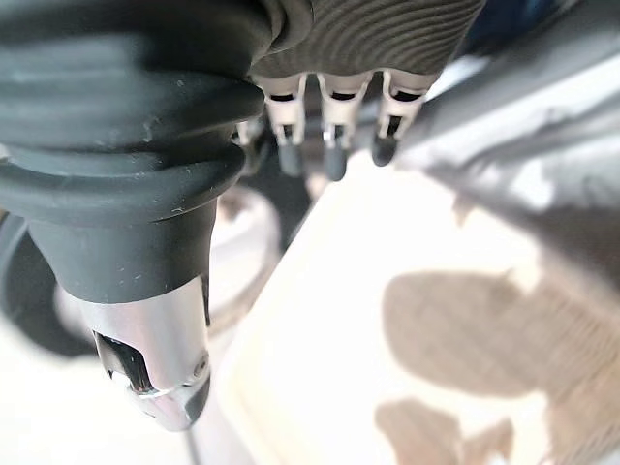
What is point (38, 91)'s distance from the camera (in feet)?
0.144

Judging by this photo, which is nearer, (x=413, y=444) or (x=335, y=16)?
(x=335, y=16)

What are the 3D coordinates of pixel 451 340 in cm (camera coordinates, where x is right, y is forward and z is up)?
(15.2, 29.7, -9.0)

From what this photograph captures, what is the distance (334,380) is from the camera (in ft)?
1.138

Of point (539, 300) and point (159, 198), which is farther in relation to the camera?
point (539, 300)

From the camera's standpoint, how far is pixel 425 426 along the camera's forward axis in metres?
0.296

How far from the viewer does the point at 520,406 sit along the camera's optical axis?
259mm

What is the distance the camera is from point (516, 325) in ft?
0.885

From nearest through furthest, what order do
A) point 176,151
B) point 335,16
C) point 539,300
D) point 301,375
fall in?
point 176,151, point 335,16, point 539,300, point 301,375

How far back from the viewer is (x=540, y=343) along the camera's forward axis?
257 mm

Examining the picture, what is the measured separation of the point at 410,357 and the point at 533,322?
0.367 ft

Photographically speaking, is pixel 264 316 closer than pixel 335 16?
No

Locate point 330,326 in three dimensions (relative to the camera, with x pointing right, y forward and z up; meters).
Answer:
(0.042, 0.358, -0.093)

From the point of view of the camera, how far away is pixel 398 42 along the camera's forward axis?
0.085 m

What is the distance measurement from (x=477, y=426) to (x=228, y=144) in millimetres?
330

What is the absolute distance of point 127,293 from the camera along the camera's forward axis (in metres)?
0.064

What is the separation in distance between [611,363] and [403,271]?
0.561 feet

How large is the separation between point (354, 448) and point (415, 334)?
13.7cm

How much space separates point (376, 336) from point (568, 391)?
159 mm

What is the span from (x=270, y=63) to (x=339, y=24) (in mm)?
25

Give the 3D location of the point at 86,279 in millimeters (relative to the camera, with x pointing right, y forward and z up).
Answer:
(-42, 62, -6)

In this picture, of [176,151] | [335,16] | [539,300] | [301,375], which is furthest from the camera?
[301,375]

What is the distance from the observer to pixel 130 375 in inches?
2.95
